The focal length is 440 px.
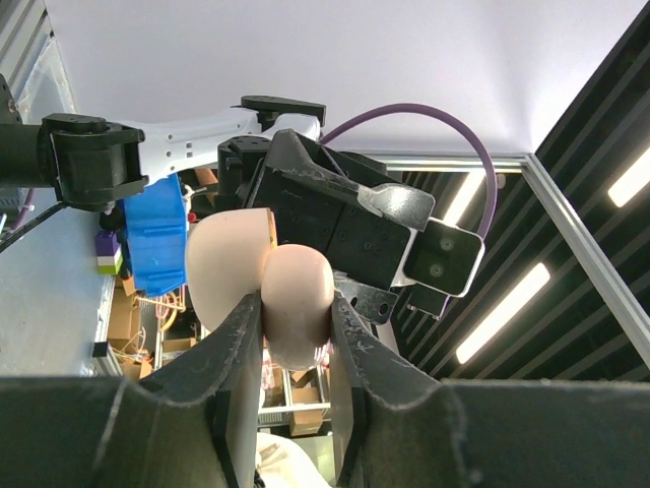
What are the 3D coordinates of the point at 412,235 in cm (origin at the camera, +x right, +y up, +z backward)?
(5.3, 0.5, -26.8)

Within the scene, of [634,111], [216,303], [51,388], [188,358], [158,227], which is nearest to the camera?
[51,388]

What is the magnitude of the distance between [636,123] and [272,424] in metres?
3.594

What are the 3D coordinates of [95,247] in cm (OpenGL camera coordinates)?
(-43.7, -0.7, -80.4)

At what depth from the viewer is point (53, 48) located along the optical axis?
617mm

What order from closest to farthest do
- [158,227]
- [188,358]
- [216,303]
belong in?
[188,358]
[216,303]
[158,227]

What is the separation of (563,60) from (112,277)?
3.297 ft

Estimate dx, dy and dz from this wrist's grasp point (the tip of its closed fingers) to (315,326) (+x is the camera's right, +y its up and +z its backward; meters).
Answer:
(0.008, -0.004, 0.022)

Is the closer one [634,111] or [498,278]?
[634,111]

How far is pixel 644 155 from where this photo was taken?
243.1 cm

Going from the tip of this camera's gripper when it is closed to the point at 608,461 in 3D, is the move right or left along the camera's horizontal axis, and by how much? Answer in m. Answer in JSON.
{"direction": "right", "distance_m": 0.031}

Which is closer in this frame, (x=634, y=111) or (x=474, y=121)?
(x=474, y=121)

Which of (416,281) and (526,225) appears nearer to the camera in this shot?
(416,281)

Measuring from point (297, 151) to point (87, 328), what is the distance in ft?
2.304

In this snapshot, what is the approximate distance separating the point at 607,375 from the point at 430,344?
162.9 cm

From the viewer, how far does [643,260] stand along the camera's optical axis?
8.124 feet

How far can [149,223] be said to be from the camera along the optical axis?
2.800 feet

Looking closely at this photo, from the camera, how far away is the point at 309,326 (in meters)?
0.126

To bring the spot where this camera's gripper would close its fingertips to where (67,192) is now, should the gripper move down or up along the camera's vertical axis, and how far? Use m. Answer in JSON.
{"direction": "up", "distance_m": 0.069}

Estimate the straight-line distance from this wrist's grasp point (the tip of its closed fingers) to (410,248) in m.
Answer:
0.158

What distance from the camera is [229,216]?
0.464 feet

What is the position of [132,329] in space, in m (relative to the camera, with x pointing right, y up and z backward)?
(-1.584, -0.705, -3.483)

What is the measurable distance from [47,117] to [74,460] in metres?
0.465

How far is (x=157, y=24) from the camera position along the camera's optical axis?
2.137 ft

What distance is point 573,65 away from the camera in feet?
2.816

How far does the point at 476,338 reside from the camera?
366.3cm

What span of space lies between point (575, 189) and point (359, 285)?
304.0cm
